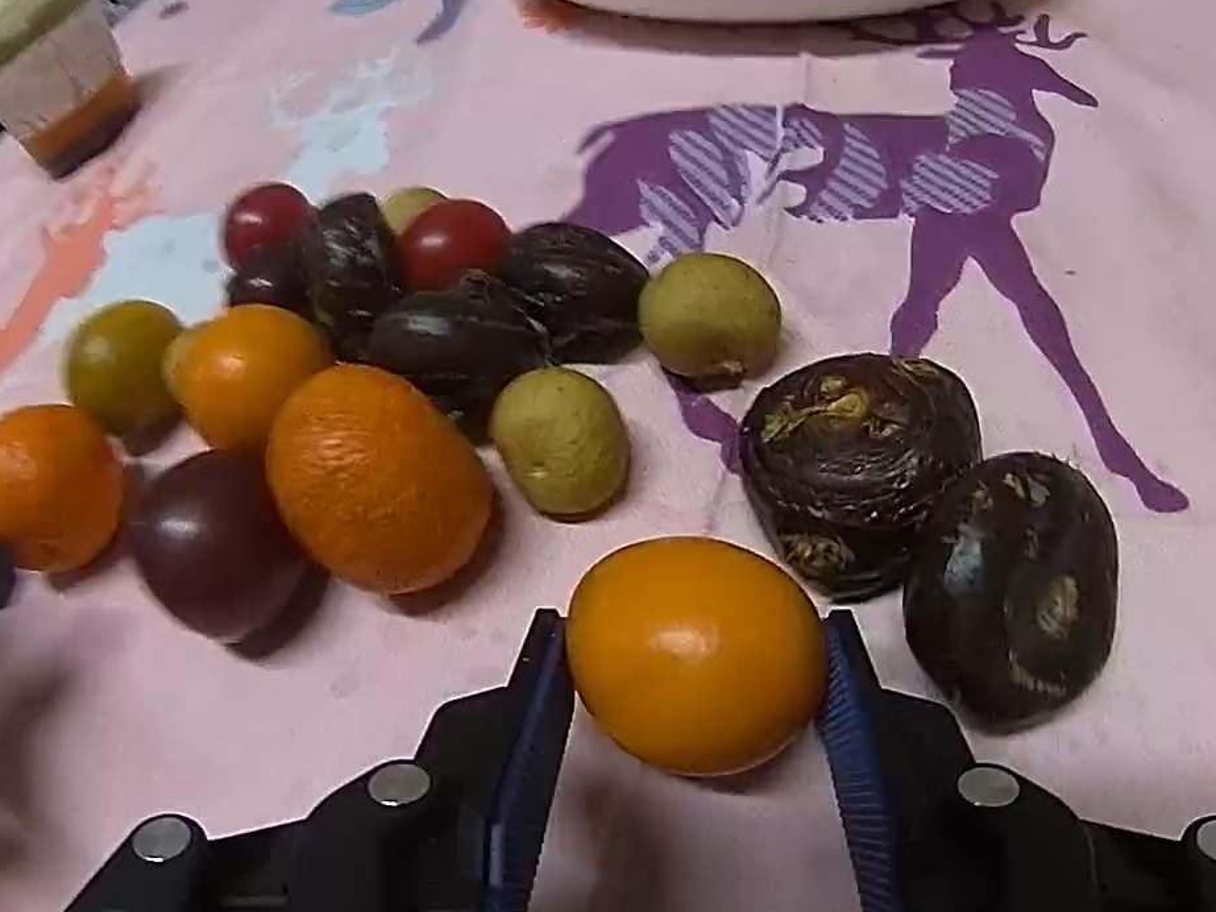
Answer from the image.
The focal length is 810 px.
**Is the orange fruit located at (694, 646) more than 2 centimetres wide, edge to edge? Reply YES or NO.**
YES

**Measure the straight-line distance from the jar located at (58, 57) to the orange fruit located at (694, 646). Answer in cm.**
approximately 40.4 centimetres

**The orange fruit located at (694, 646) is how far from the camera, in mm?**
approximately 100 millimetres

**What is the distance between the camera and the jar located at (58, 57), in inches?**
approximately 10.5 inches

